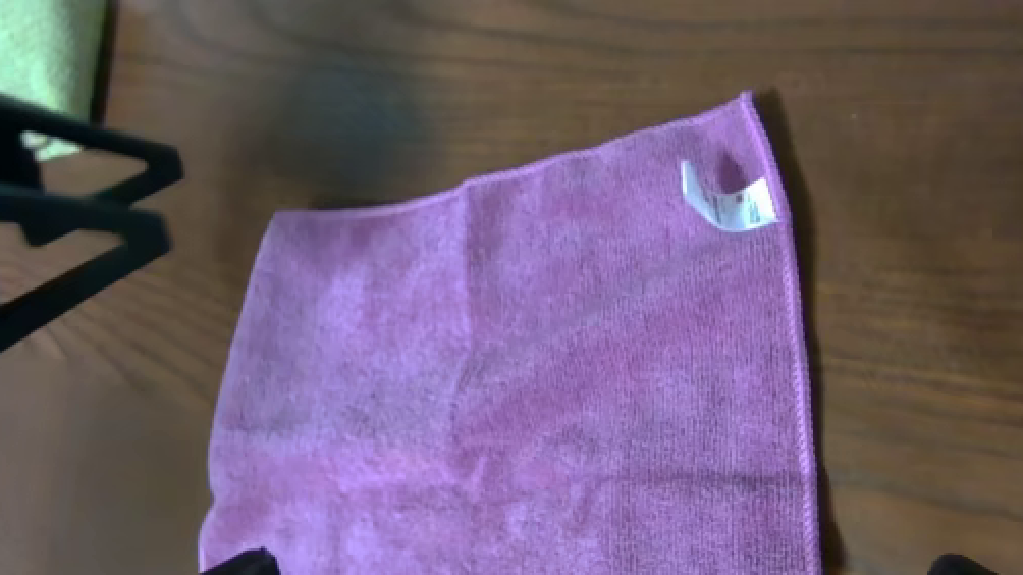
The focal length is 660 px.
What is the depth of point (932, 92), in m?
0.22
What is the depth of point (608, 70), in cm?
27.7
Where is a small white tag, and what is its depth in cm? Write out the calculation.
Location: (738, 213)
Endpoints: (683, 190), (776, 213)
Size in the image = √((776 - 683)² + (213 - 190)²) = 96 px
Real size ≈ 3.5 cm
Depth = focal length · real size / size in the image = 660 · 3.5 / 96 = 24.1 cm
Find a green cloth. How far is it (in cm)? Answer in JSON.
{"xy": [23, 41], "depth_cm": 43.8}
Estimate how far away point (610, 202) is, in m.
0.26
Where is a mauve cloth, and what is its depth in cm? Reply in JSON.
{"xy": [512, 441], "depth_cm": 26.1}
